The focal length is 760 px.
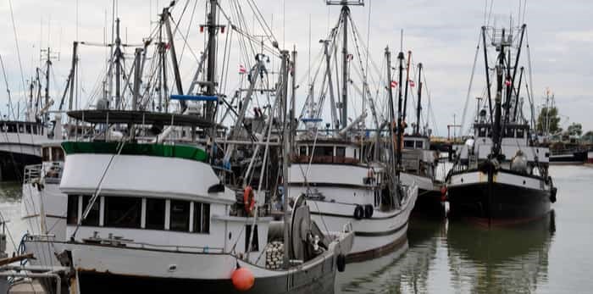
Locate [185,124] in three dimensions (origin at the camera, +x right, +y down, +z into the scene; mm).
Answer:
(-2456, -485, 16828)

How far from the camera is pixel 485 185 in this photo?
41.0m

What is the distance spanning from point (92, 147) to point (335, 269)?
29.8ft

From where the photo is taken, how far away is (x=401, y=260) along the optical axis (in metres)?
30.5

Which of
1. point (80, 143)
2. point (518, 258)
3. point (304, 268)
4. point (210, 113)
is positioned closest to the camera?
point (80, 143)

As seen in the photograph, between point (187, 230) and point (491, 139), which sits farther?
point (491, 139)

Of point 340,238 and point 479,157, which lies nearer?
point 340,238

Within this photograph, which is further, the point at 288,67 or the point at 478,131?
the point at 478,131

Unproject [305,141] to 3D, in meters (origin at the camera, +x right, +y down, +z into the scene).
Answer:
(0.34, -0.20, 29.55)

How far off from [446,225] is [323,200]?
17.2 meters

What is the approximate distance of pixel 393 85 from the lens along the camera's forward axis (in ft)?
157

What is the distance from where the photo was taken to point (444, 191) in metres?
47.0

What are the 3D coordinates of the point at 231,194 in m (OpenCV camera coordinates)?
(-1.38, 1.01, 16.25)

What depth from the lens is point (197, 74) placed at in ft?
85.1

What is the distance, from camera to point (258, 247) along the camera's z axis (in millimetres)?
17984

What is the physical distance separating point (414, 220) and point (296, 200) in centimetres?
2845

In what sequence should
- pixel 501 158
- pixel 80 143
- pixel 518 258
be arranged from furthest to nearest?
pixel 501 158 → pixel 518 258 → pixel 80 143

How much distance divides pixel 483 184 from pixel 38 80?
4918 centimetres

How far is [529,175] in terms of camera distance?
4209 cm

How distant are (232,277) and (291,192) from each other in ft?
47.4

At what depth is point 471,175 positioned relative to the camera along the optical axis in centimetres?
4209

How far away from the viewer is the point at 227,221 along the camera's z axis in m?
16.2

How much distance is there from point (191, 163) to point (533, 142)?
40.5 m
